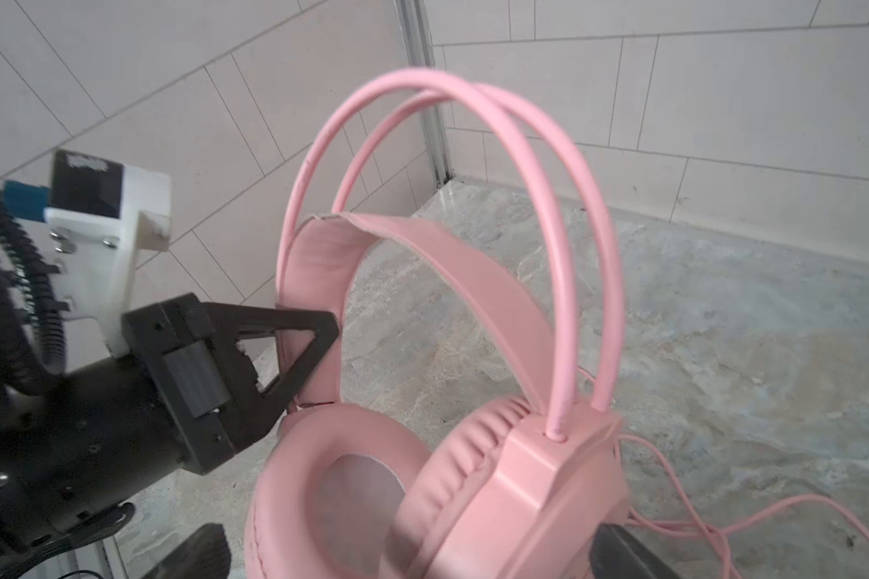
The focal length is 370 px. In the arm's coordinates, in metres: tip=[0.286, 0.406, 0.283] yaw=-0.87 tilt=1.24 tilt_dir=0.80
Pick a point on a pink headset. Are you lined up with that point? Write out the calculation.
Pink headset: at (470, 493)
Spot straight below the gripper: (417, 564)
Error right in the picture: about 0.018 m
Error up in the picture: about 0.014 m
Picture right, in the arm's axes = (cos(yaw), sin(yaw)) = (cos(-0.87), sin(-0.87)) = (0.645, -0.764)
Picture up, in the arm's axes = (-sin(yaw), cos(yaw)) = (0.764, 0.645)
Move = error right * picture right + error up * picture up = 0.018 * (0.645, -0.764) + 0.014 * (0.764, 0.645) = (0.022, -0.005) m
New position = tip + move = (0.286, 0.406) + (0.022, -0.005) = (0.308, 0.401) m
Length of the move = sqrt(0.022^2 + (-0.005)^2) = 0.023 m
Lined up (within 0.02 m)? 0.023 >= 0.02, so no
